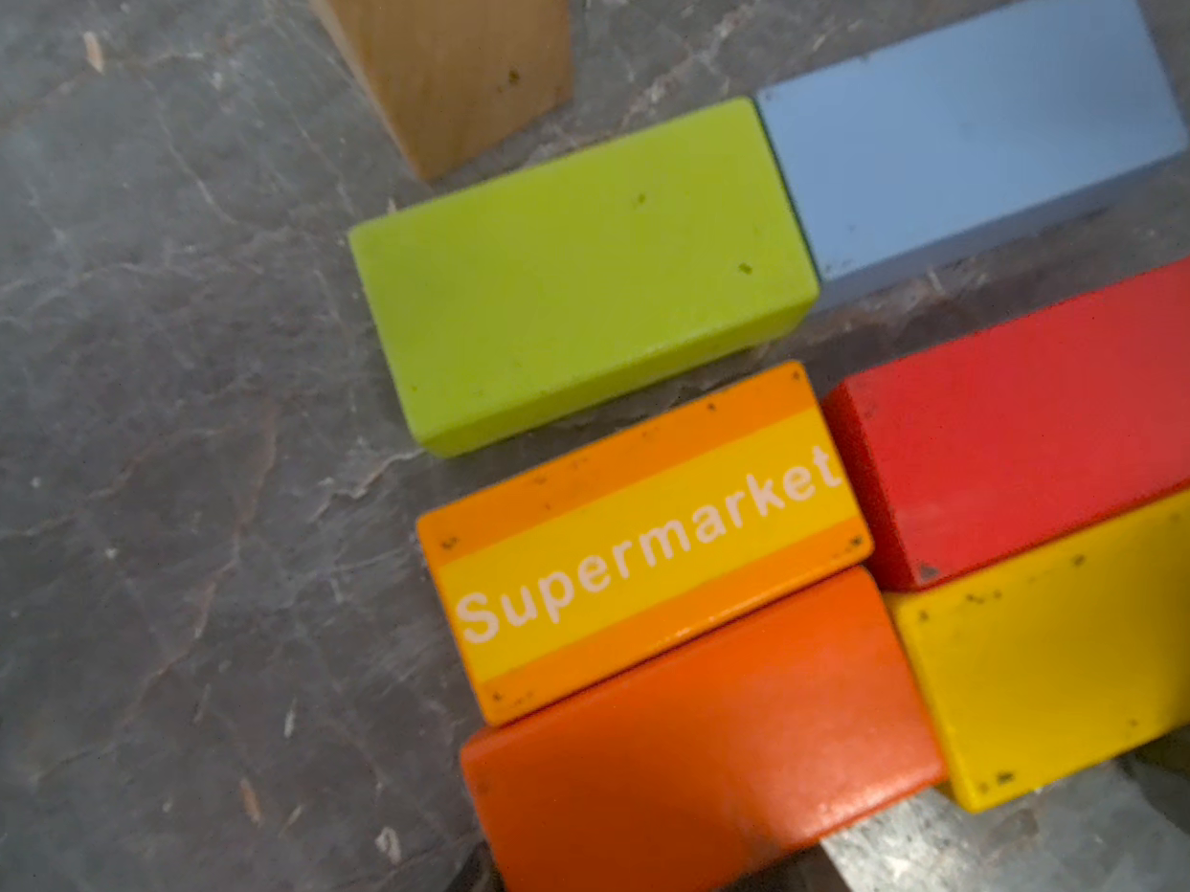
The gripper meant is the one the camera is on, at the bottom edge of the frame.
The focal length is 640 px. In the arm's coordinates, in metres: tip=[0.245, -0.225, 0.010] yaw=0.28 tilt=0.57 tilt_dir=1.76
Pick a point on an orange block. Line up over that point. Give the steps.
Orange block: at (652, 789)
Where the gripper would land: (638, 888)
Offset right in the picture ≈ 0.002 m
Offset up in the picture ≈ 0.016 m
Picture right, in the arm's axes = (cos(yaw), sin(yaw)) = (cos(0.28), sin(0.28)) = (0.961, 0.276)
Picture up, in the arm's axes = (-sin(yaw), cos(yaw)) = (-0.276, 0.961)
Move = offset right * picture right + offset up * picture up = 0.002 * (0.961, 0.276) + 0.016 * (-0.276, 0.961) = (-0.002, 0.016) m
New position = tip + move = (0.245, -0.225) + (-0.002, 0.016) = (0.243, -0.209) m
Length of the move = sqrt((-0.002)^2 + 0.016^2) = 0.016 m
Lined up before the move (within 0.02 m)? 0.016 < 0.02, so yes
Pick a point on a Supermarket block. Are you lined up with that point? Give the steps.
Supermarket block: at (684, 522)
Where the gripper would land: (638, 888)
Offset right in the picture ≈ 0.006 m
Offset up in the picture ≈ 0.049 m
Picture right, in the arm's axes = (cos(yaw), sin(yaw)) = (cos(0.28), sin(0.28)) = (0.961, 0.276)
Picture up, in the arm's axes = (-sin(yaw), cos(yaw)) = (-0.276, 0.961)
Move = offset right * picture right + offset up * picture up = 0.006 * (0.961, 0.276) + 0.049 * (-0.276, 0.961) = (-0.008, 0.049) m
New position = tip + move = (0.245, -0.225) + (-0.008, 0.049) = (0.237, -0.176) m
Length of the move = sqrt((-0.008)^2 + 0.049^2) = 0.050 m
Lined up (within 0.02 m)? 0.050 >= 0.02, so no
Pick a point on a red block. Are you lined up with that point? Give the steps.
Red block: at (1047, 421)
Where the gripper would land: (638, 888)
Offset right in the picture ≈ 0.058 m
Offset up in the picture ≈ 0.063 m
Picture right, in the arm's axes = (cos(yaw), sin(yaw)) = (cos(0.28), sin(0.28)) = (0.961, 0.276)
Picture up, in the arm's axes = (-sin(yaw), cos(yaw)) = (-0.276, 0.961)
Move = offset right * picture right + offset up * picture up = 0.058 * (0.961, 0.276) + 0.063 * (-0.276, 0.961) = (0.038, 0.077) m
New position = tip + move = (0.245, -0.225) + (0.038, 0.077) = (0.283, -0.148) m
Length of the move = sqrt(0.038^2 + 0.077^2) = 0.086 m
Lined up (within 0.02 m)? 0.086 >= 0.02, so no
